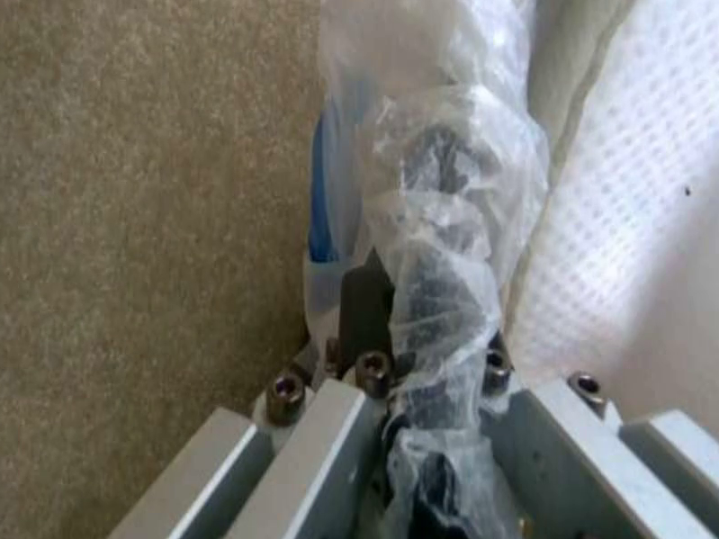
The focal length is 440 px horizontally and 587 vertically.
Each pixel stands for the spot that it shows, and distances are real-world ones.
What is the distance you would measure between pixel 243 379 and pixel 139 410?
0.236 feet

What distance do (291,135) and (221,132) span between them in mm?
53

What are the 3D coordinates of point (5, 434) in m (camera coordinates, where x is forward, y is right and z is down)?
(0.287, -0.233, 0.081)

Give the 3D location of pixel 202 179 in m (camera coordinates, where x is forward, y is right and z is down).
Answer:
(0.331, -0.118, -0.051)

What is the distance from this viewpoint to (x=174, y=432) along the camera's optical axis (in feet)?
1.01

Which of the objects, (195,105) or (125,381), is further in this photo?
(195,105)

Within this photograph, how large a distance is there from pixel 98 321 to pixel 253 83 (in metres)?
0.17

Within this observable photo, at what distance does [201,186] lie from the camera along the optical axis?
33.0cm

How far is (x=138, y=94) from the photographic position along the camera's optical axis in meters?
0.33

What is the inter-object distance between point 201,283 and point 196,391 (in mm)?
58

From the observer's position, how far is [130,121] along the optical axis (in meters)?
0.32

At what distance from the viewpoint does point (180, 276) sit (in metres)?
0.32

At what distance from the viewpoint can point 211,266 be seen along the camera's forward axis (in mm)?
325

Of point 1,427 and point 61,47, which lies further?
point 61,47

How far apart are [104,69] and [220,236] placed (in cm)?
12.6

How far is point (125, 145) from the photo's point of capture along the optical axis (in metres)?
0.32

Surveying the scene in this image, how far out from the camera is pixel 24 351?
294 mm

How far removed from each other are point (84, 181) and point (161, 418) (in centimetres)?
13.9

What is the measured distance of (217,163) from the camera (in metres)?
0.33

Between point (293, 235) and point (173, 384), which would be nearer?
point (173, 384)

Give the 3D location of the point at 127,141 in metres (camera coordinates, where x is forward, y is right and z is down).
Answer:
(0.322, -0.171, -0.071)
